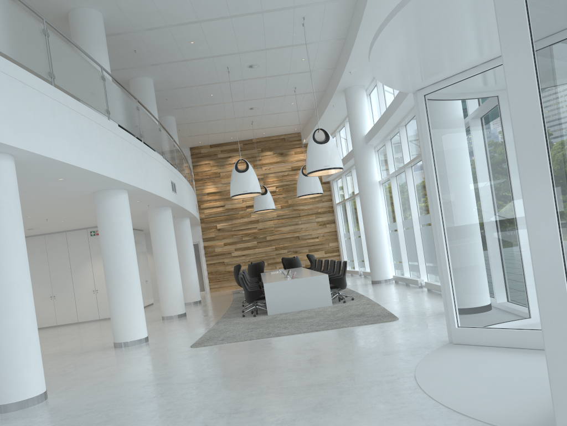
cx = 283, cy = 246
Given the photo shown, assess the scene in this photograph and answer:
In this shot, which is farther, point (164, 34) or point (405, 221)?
point (405, 221)

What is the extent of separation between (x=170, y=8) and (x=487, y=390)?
949 centimetres

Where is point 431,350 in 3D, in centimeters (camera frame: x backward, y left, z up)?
(-586, -177, -123)

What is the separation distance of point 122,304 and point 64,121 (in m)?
3.82

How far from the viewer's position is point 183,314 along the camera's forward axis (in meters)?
13.6

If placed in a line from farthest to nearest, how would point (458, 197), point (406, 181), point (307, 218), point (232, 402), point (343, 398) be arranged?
1. point (307, 218)
2. point (406, 181)
3. point (458, 197)
4. point (232, 402)
5. point (343, 398)

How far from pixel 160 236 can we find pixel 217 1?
6.14 meters

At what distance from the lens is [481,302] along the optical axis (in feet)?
18.6

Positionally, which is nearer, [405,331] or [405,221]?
[405,331]

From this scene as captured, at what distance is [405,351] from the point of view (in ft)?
19.5

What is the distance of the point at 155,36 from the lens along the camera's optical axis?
1129 centimetres

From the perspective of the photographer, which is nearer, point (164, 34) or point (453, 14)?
point (453, 14)

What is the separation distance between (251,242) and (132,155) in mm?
12885

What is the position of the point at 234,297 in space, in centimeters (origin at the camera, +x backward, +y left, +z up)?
(-1784, 178, -181)

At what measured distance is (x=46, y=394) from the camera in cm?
617

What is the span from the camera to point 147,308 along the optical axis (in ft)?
61.3

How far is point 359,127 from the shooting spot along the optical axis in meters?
15.2

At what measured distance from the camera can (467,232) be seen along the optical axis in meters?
5.73

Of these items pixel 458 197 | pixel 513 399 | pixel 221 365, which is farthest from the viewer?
pixel 221 365

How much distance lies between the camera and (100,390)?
6.24 meters

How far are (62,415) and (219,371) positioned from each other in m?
1.87

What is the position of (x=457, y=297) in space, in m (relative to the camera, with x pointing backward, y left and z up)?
(-5.92, -2.10, -0.60)

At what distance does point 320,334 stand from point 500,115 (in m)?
4.26
